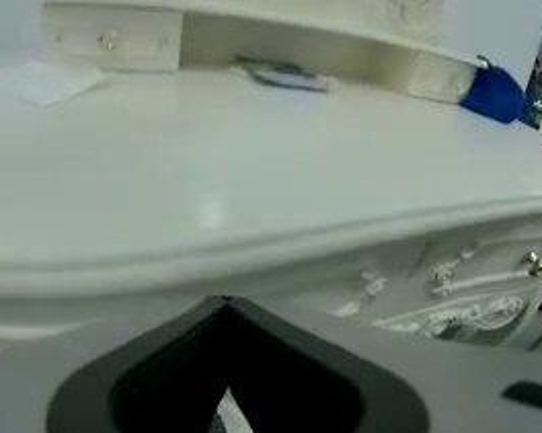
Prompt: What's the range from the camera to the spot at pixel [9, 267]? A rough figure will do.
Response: The spot at pixel [9, 267] sits 10 centimeters from the camera.

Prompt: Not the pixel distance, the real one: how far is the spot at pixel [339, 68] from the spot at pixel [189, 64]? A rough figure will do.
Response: The actual distance between the spot at pixel [339, 68] and the spot at pixel [189, 64] is close to 27 centimeters.

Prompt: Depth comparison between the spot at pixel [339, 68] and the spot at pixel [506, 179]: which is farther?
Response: Comparing how far the spot at pixel [339, 68] and the spot at pixel [506, 179] are from the camera, the farther is the spot at pixel [339, 68].

